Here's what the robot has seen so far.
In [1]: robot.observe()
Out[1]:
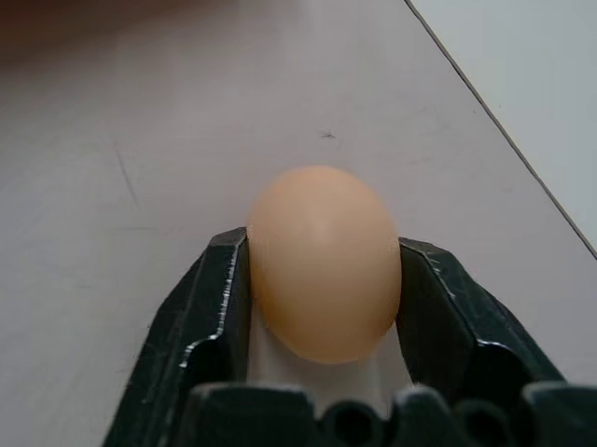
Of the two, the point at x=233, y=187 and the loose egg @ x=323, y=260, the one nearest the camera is the loose egg @ x=323, y=260.
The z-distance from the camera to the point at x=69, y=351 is 8.8 cm.
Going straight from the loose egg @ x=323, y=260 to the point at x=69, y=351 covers 6.5 cm.
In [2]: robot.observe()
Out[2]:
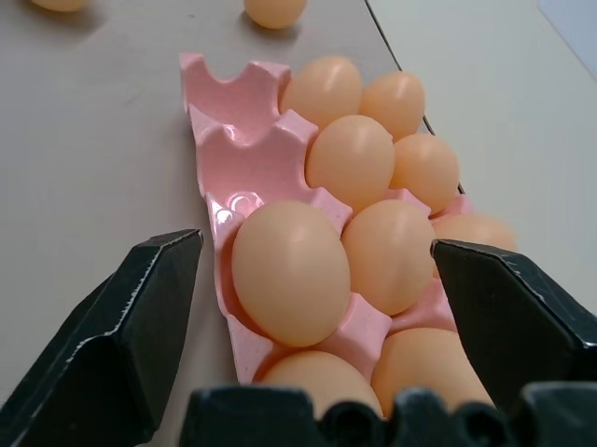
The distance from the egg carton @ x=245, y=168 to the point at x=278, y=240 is 5.7 cm.
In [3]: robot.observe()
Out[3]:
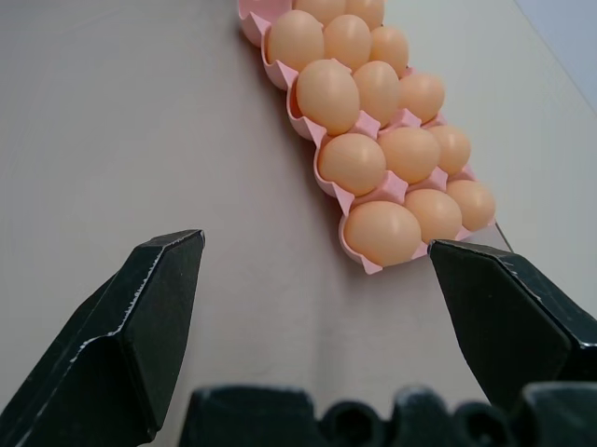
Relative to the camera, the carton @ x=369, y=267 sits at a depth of 20.8 cm.
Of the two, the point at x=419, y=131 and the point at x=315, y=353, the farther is the point at x=419, y=131.
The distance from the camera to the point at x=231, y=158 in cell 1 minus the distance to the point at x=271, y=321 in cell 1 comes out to 3.0 cm.
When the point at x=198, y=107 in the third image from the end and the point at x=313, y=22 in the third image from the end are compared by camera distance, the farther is the point at x=313, y=22 in the third image from the end.
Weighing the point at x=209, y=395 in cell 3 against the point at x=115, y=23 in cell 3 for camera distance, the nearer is the point at x=209, y=395 in cell 3.
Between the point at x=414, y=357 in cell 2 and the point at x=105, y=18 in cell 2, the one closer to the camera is the point at x=414, y=357 in cell 2.
